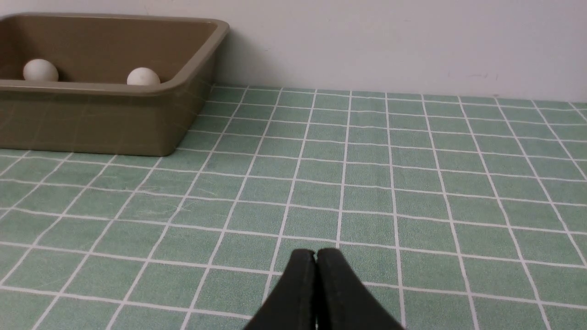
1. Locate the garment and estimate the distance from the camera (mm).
I can't tell, because I don't see any garment.
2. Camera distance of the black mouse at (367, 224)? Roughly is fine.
I can't spot any black mouse.
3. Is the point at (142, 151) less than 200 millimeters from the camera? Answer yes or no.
no
